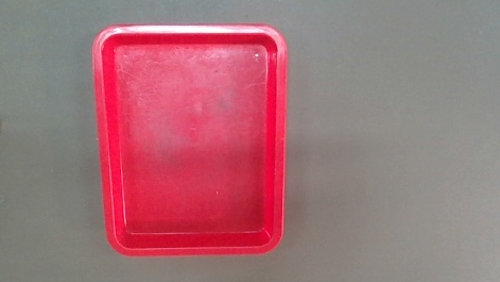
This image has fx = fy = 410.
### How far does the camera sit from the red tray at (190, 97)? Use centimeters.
59.6 cm

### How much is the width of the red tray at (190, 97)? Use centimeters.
26.3 cm

